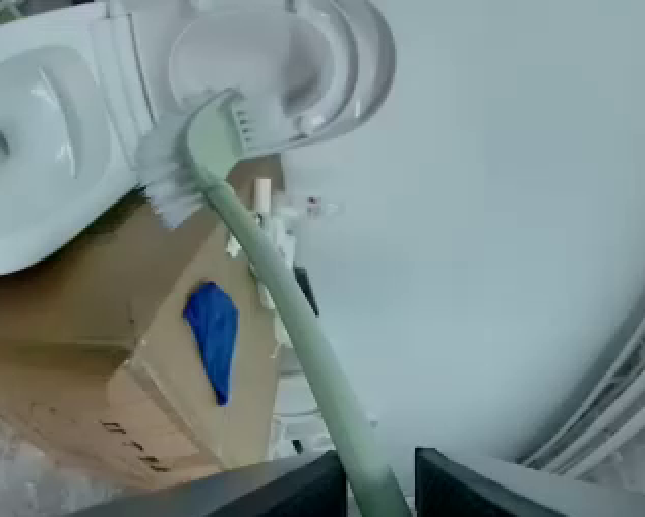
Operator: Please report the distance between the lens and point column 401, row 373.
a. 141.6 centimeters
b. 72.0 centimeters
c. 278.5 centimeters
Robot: a
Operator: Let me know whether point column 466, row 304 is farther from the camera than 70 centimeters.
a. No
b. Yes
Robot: b
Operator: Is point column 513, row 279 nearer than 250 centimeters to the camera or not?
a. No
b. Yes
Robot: b
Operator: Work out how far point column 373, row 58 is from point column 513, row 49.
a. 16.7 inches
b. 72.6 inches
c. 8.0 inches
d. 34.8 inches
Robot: a
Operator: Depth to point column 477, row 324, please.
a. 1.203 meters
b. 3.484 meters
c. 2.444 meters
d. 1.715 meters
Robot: a
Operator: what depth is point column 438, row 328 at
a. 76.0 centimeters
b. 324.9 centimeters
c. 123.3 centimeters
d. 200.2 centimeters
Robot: c
